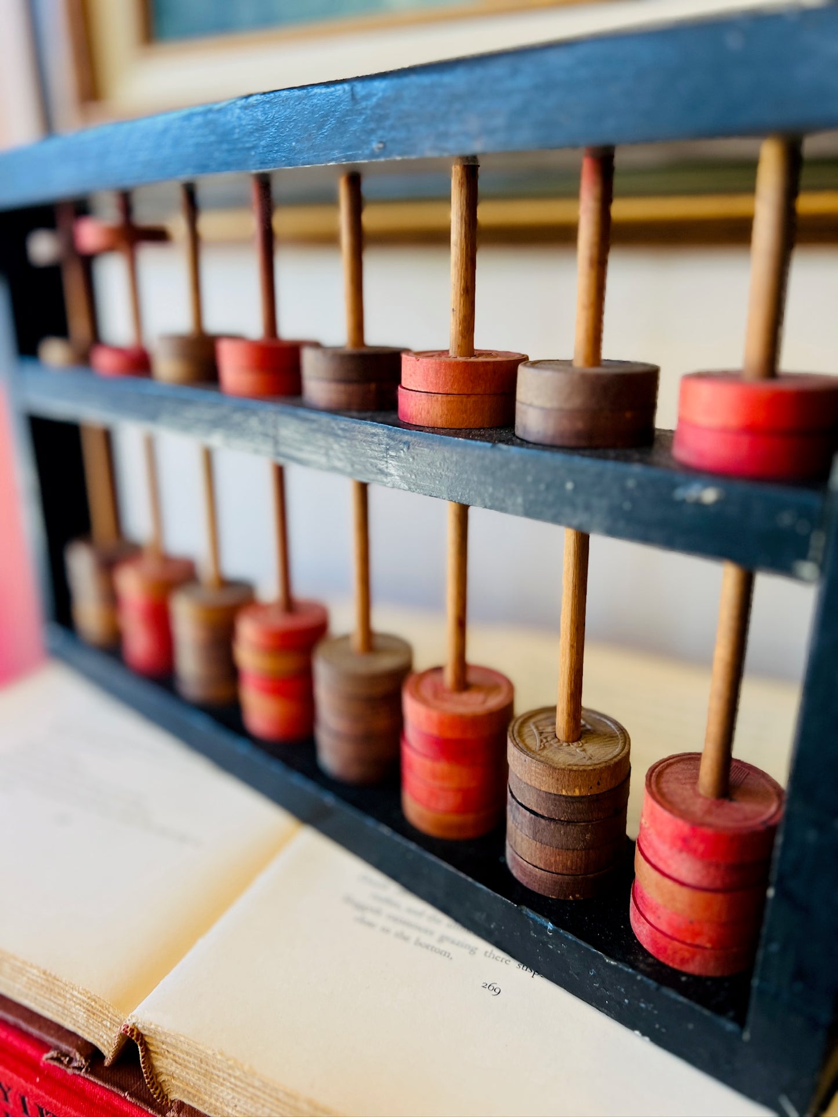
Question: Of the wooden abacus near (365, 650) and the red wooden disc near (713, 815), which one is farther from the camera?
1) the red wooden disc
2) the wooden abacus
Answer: 2

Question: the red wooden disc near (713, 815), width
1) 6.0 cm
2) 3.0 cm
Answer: 2

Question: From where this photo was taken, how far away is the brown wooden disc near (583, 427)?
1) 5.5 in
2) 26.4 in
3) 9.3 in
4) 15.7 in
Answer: 3

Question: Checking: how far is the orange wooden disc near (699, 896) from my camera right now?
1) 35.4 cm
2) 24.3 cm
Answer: 2

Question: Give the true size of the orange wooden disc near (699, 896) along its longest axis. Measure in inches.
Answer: 1.1 in.

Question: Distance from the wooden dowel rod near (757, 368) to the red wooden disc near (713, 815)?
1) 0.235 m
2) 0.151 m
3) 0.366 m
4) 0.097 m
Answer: 4

